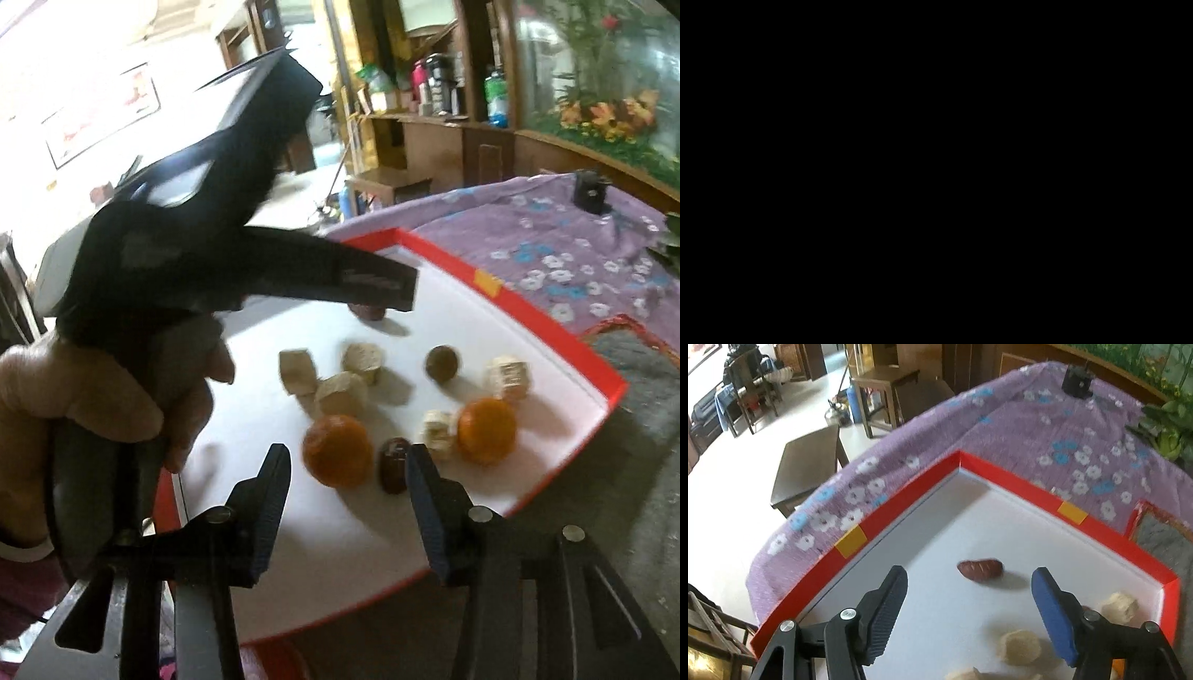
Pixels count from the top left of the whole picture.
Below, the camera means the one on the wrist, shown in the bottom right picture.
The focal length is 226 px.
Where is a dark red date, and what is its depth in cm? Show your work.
Position in the image: (980, 569)
Endpoints: (960, 572), (1004, 569)
Size in the image = sqrt((1004 - 960)**2 + (572 - 569)**2) = 44 px
Actual size ~ 3.2 cm
Distance from the camera = focal length * actual size / size in the image = 226 * 3.2 / 44 = 16.4 cm
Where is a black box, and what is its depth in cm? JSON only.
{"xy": [1078, 384], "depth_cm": 37.3}
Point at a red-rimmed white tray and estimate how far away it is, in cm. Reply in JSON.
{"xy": [1008, 477], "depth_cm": 20.4}
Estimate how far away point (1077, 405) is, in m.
0.371
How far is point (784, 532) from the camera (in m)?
0.169
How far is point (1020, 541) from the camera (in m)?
0.187
